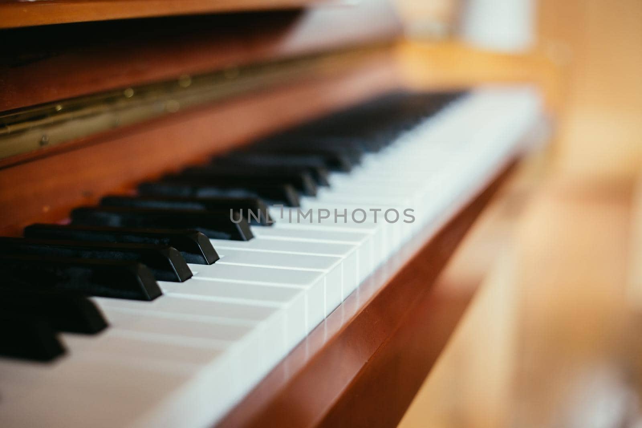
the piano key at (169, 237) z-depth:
0.371 m
